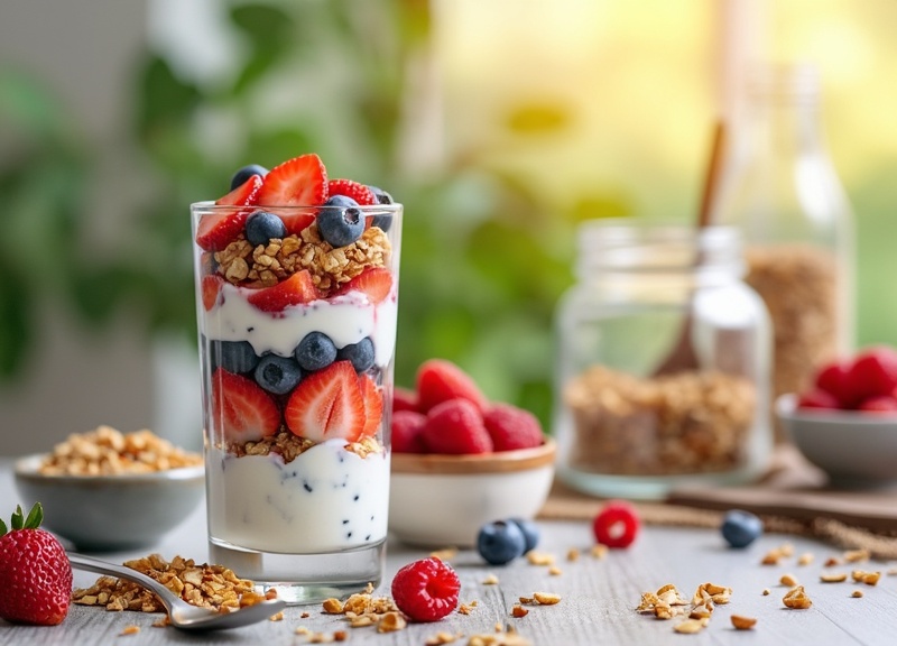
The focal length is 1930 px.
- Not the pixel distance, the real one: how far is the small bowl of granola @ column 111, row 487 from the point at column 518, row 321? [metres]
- About 0.473 metres.
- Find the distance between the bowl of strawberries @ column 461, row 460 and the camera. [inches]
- Close to 31.2 inches.
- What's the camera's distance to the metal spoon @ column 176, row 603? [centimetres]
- Somewhere near 67.0 centimetres.
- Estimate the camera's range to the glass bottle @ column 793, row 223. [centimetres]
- Somewhere near 107.3 centimetres.
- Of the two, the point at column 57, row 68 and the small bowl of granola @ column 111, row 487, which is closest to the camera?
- The nearer one is the small bowl of granola @ column 111, row 487.
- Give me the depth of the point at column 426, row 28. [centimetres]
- I'd say 122.3 centimetres.
